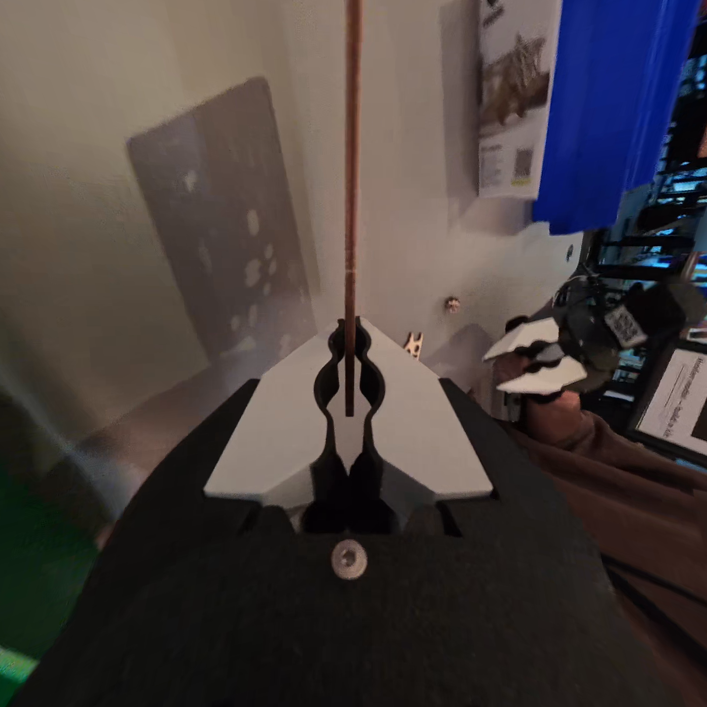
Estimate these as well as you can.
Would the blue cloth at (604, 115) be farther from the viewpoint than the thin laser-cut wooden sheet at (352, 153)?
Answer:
Yes.
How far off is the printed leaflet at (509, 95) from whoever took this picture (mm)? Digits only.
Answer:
253
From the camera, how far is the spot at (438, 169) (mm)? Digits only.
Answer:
277
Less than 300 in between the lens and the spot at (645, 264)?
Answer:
Yes.
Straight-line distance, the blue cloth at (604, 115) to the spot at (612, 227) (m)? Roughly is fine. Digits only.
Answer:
4.15
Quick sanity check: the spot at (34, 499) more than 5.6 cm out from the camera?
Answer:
Yes.
